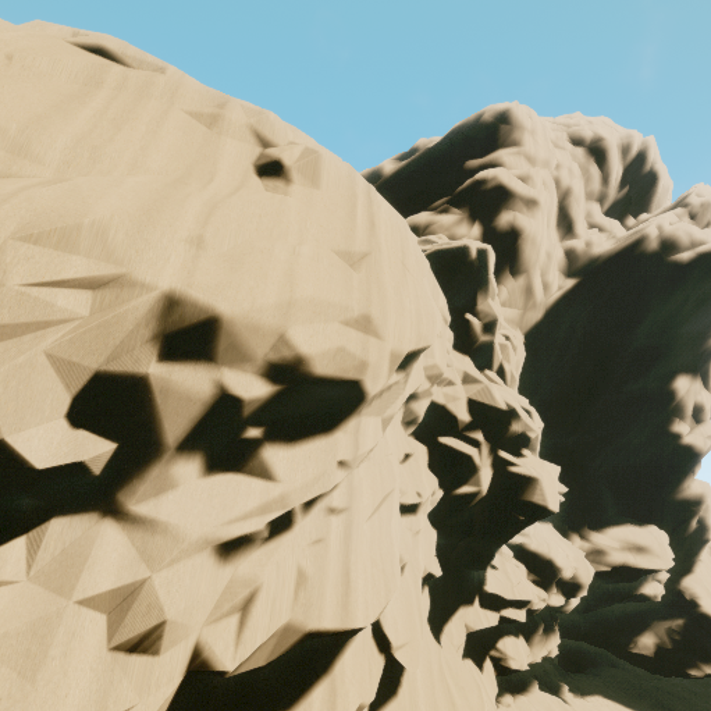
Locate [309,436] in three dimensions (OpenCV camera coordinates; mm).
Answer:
(-727, 1259, 6961)

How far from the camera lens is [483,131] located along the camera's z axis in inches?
1035

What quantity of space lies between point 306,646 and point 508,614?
14.5m

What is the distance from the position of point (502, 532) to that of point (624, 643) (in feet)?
84.6

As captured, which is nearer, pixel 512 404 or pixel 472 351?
pixel 512 404

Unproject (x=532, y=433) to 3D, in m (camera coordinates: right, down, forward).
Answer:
(6.19, 2.72, 15.90)

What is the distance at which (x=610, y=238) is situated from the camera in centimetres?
2864

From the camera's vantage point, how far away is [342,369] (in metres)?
6.80

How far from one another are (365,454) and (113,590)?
4.74 meters

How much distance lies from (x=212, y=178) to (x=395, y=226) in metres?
4.09

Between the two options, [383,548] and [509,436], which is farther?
[509,436]

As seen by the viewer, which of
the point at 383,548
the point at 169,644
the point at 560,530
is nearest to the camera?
the point at 169,644

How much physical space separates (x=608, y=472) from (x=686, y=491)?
5.42m

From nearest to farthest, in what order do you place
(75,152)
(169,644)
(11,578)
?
1. (11,578)
2. (169,644)
3. (75,152)

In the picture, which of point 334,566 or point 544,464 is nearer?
point 334,566

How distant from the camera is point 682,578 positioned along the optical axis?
33.3 m

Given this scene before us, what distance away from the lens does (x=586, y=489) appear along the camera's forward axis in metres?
29.0

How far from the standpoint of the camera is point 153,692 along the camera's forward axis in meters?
5.01

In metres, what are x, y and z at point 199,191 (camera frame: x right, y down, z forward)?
(-2.61, -2.74, 7.32)

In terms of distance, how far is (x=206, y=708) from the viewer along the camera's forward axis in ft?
19.4

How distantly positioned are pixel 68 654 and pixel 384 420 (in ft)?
22.1

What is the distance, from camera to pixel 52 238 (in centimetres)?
506

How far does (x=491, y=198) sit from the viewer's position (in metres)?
23.5
